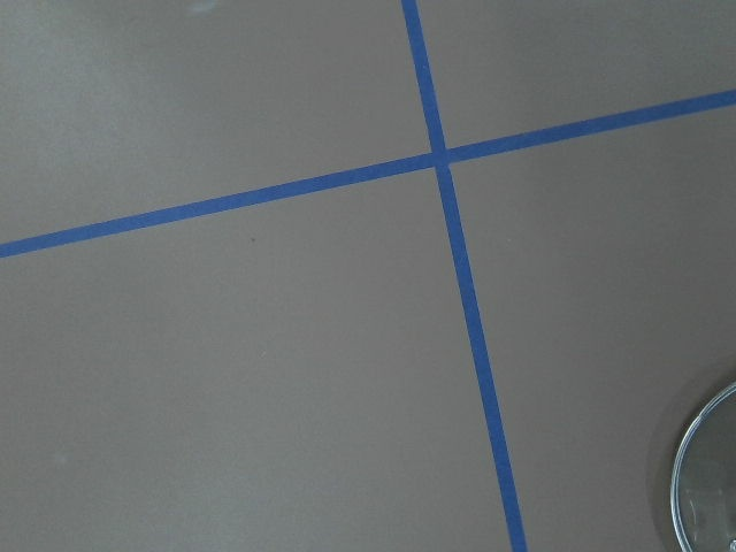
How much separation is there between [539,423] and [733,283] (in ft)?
0.517

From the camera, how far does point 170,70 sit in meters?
0.381

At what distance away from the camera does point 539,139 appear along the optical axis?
0.362m

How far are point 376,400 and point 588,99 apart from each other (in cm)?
25.0

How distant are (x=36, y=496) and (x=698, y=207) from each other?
505 mm

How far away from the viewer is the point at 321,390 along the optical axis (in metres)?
0.371

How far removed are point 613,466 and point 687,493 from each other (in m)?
0.050

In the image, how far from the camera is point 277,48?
376 mm

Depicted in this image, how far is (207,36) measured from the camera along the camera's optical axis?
380mm

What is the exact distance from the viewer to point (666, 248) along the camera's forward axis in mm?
355

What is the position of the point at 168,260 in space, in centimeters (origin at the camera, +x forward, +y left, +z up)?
(37.9, 14.2, 1.3)

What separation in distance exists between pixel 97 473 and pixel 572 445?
33.3 centimetres

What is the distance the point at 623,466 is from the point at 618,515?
0.109 feet

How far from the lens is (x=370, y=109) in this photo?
0.370 metres

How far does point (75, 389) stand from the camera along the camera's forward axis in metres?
0.383

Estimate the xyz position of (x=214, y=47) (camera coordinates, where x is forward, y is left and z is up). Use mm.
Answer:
(379, 109, 164)

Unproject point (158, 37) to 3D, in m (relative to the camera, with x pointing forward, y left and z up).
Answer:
(0.382, 0.151, 0.173)

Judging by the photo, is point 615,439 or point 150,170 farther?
point 150,170

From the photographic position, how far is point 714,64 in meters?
0.355
